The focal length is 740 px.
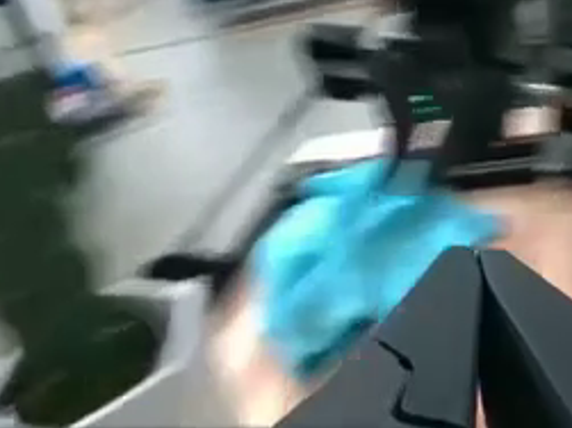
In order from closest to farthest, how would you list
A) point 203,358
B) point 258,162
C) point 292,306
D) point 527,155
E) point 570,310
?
1. point 570,310
2. point 203,358
3. point 292,306
4. point 527,155
5. point 258,162

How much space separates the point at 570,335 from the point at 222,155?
140.20 inches

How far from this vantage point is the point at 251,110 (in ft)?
13.138

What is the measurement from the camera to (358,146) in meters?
0.937

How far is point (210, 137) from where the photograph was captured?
3.867 m

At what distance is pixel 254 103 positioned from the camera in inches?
159.92

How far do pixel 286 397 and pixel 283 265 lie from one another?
139mm

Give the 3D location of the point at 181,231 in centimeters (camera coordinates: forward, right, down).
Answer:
(307.0, -40.1, 6.2)

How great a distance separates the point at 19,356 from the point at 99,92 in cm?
437.5

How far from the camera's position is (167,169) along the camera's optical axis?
3.696m

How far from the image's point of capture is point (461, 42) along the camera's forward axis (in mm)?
429

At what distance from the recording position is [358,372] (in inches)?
2.68

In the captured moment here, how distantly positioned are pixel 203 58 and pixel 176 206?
7.139 feet

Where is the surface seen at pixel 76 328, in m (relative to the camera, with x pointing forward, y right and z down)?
(0.452, -0.116, 0.064)

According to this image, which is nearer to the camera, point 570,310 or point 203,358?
point 570,310

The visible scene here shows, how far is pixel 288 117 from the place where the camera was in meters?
3.727

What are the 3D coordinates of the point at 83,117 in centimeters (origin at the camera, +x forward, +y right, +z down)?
(457.7, -116.6, -57.9)

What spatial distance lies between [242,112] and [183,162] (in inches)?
19.97

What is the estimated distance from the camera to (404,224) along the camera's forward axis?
714 millimetres

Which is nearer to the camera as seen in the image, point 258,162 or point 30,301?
point 30,301

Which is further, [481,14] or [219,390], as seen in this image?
[219,390]

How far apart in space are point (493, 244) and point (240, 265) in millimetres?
262

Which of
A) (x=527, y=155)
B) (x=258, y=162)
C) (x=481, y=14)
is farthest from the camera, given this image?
(x=258, y=162)
